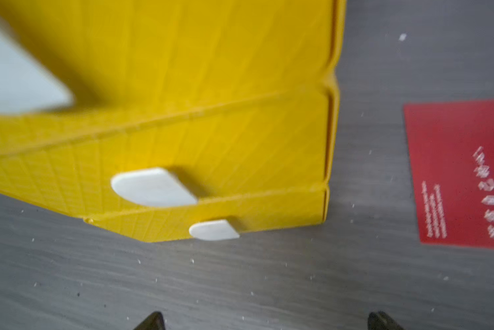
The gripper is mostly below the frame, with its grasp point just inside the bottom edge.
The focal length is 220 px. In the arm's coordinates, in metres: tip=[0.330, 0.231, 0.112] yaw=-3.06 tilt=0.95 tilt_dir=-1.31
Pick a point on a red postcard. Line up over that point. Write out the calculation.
Red postcard: at (483, 192)
Spot straight below the gripper: (303, 319)
Offset right in the picture ≈ 0.156 m
Offset up in the picture ≈ 0.090 m
Picture right, in the arm's axes = (cos(yaw), sin(yaw)) = (cos(-3.06), sin(-3.06)) = (-0.997, -0.082)
Picture up, in the arm's axes = (-sin(yaw), cos(yaw)) = (0.082, -0.997)
Move = offset right × picture right + offset up × picture up = 0.156 × (-0.997, -0.082) + 0.090 × (0.082, -0.997) = (-0.148, -0.103) m
Target = tip + move = (0.330, 0.231) + (-0.148, -0.103) = (0.182, 0.128) m
Distance to move = √((-0.148)² + (-0.103)²) = 0.180 m
Lined up already (within 0.02 m)? 0.180 ≥ 0.02, so no
